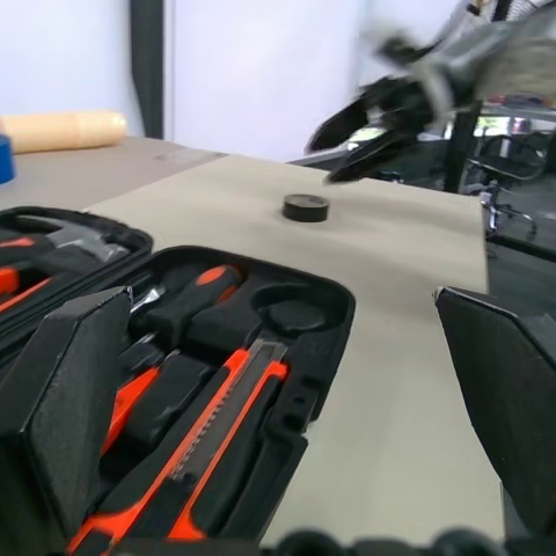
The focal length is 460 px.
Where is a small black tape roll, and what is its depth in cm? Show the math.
Pixel: (300, 207)
Edges: (283, 208), (328, 208)
Apparent size = 328 - 283 = 45 px
Physical size ~ 4.7 cm
Distance from the camera = focal length * physical size / apparent size = 460 * 4.7 / 45 = 48.0 cm
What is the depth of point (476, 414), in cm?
8.5
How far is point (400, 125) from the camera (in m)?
0.35
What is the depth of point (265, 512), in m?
0.15
